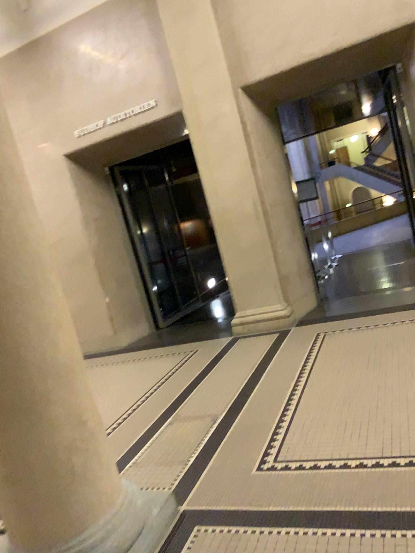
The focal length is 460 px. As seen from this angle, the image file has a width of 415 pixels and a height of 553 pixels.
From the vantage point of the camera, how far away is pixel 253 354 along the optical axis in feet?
14.9

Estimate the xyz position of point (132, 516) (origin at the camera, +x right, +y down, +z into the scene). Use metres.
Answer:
(-0.34, 1.11, 2.09)

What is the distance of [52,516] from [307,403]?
1817 mm

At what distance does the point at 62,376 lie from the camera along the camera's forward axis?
198 cm

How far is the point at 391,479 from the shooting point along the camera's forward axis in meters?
2.17

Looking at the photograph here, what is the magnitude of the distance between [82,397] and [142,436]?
4.56ft

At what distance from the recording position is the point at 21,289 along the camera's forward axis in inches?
74.3

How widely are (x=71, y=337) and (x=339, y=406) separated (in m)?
1.84

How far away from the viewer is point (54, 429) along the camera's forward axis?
6.32 feet

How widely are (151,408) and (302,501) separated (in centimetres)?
186

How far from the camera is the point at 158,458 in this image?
296cm

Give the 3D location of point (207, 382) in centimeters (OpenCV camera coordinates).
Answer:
(1, 99, 408)

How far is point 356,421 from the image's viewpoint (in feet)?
9.05

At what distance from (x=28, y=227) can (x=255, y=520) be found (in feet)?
5.46

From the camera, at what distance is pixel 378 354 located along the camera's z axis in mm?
3689

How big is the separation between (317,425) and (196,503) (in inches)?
35.5

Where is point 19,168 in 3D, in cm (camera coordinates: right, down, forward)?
(-78, -43, 194)

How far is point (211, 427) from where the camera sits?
319 centimetres
